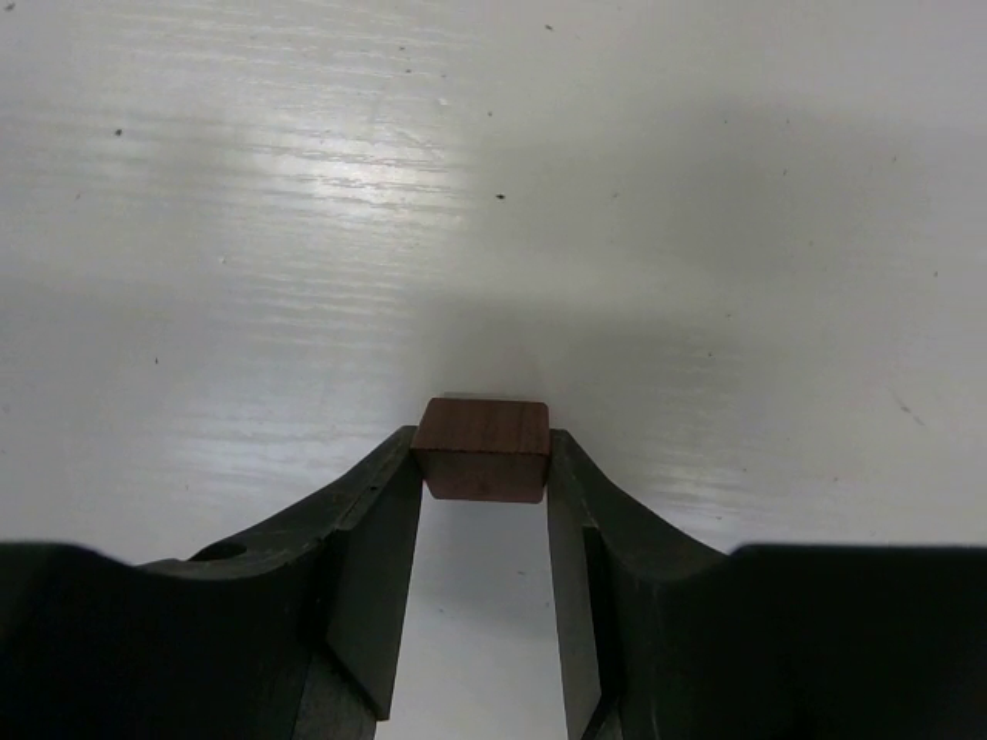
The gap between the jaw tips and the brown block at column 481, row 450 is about 0.015 meters.
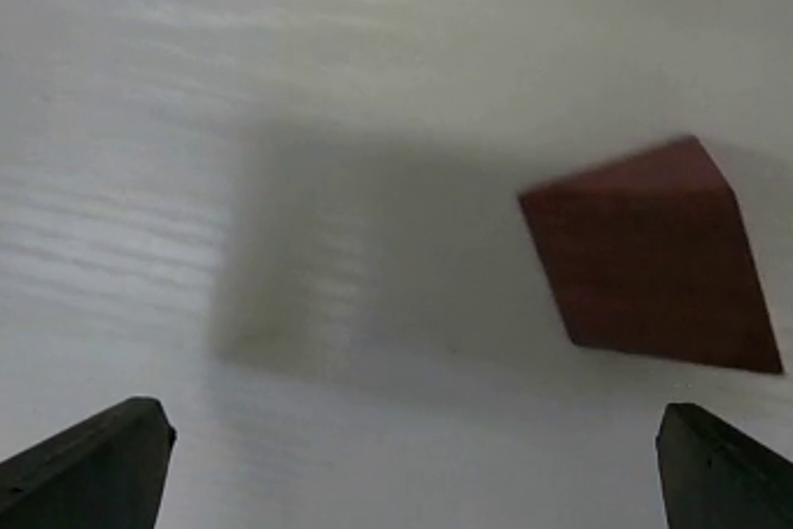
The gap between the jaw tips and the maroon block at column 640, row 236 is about 0.047 meters.
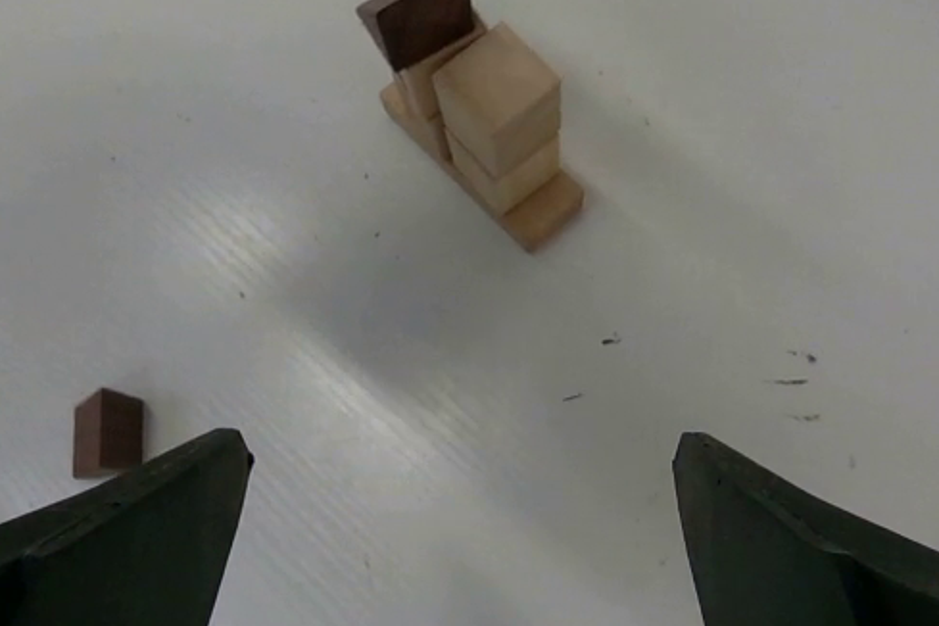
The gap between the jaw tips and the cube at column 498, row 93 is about 0.131 meters.
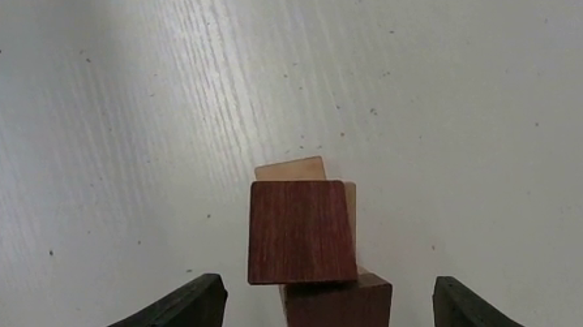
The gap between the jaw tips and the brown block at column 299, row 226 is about 0.020 meters.
